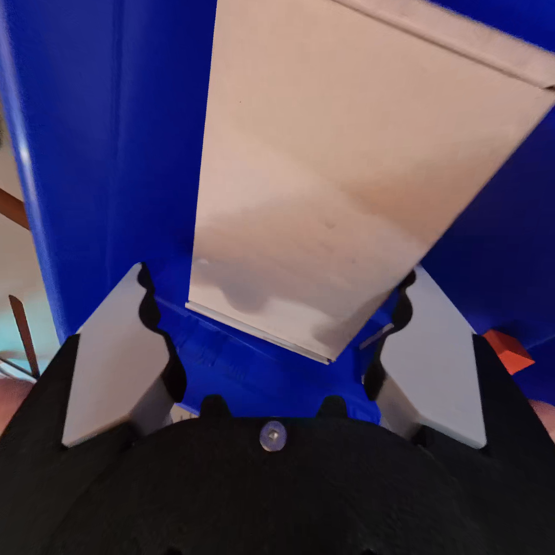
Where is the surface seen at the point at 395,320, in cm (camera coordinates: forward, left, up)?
(10.2, -5.2, -1.9)

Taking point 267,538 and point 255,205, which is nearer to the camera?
point 267,538

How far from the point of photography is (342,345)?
145mm

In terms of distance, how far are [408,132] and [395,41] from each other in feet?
0.08

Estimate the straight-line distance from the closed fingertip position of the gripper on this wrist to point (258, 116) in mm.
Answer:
81

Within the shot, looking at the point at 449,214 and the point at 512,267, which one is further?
the point at 512,267

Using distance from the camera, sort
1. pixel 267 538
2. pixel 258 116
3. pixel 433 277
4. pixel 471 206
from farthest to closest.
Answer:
pixel 433 277 → pixel 471 206 → pixel 258 116 → pixel 267 538

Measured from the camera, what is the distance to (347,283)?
0.12 meters

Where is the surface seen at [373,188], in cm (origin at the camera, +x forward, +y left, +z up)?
(9.0, -3.7, 3.4)

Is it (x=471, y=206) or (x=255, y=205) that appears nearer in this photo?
(x=255, y=205)

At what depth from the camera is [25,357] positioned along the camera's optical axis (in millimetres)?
441

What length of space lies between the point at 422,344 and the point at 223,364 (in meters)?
0.12

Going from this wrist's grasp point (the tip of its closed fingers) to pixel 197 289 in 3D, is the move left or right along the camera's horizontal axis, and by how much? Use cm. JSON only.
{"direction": "left", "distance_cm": 5.0}

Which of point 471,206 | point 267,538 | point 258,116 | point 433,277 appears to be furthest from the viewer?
point 433,277

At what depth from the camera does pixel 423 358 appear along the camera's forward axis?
72 millimetres

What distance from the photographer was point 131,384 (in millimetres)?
64

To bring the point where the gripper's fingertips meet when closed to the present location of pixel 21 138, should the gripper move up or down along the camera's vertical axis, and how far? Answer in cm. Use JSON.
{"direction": "up", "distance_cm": 2.3}

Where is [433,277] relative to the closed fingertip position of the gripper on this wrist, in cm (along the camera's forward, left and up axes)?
(0.7, -10.7, -1.4)

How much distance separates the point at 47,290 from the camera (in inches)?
3.93

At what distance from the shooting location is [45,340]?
37.7cm

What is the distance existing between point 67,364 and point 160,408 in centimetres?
3.2

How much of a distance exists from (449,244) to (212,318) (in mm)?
165

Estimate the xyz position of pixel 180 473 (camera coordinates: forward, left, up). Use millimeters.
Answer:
(45, 19, -38)

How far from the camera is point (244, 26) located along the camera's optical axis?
0.07 m

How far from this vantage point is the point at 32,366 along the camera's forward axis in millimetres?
458

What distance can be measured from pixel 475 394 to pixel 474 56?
0.298ft
